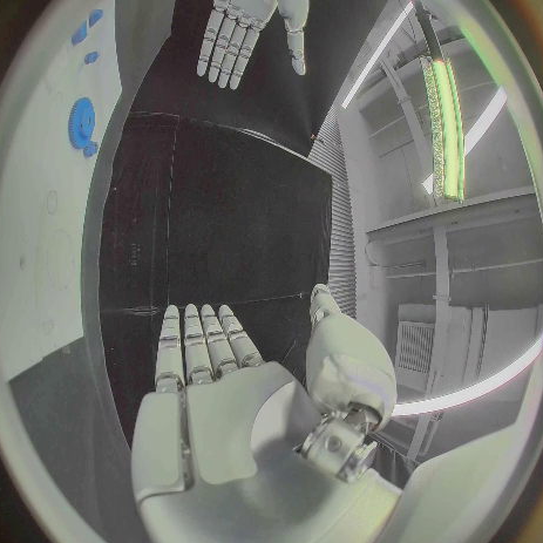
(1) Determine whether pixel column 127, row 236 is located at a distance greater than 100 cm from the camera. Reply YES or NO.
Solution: NO.
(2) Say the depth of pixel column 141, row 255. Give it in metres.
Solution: 0.546 m.
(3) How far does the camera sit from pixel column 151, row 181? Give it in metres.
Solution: 0.556 m.
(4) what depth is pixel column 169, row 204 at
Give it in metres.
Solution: 0.610 m.
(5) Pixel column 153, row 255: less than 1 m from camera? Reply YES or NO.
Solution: YES.
